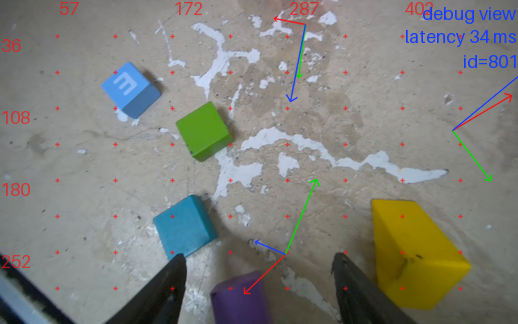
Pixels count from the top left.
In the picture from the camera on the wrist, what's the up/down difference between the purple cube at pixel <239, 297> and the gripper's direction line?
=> down by 2.2 cm
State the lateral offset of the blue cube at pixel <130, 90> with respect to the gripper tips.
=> left by 9.6 cm
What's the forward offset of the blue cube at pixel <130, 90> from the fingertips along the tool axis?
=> about 8.6 cm
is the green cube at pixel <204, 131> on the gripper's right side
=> no
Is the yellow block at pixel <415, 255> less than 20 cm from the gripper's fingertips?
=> yes
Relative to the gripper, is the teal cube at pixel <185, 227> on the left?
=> yes
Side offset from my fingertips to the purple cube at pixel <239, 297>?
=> left by 0.9 cm
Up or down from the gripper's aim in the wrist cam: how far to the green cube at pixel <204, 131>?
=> up by 4.8 cm
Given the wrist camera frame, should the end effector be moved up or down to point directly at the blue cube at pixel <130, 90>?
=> up
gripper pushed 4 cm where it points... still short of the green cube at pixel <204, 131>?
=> yes
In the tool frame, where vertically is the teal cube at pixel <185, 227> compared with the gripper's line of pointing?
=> up by 0.2 cm
